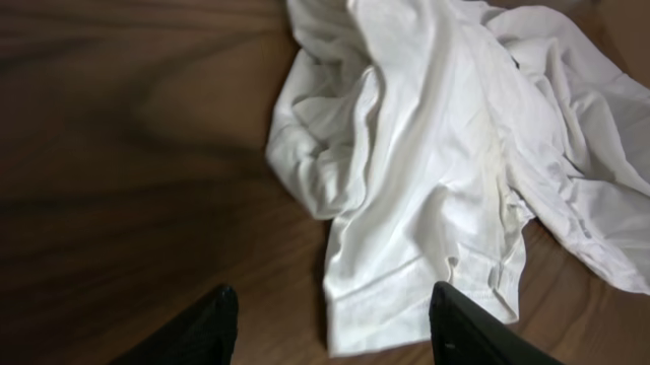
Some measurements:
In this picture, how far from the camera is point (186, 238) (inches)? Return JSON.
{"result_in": 5.4}
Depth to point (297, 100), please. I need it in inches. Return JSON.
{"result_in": 7.0}
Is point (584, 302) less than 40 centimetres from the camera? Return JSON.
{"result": true}
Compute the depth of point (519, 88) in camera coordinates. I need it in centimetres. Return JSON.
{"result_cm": 26.6}
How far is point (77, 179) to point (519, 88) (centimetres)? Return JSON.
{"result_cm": 29.8}
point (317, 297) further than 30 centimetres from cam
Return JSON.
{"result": false}
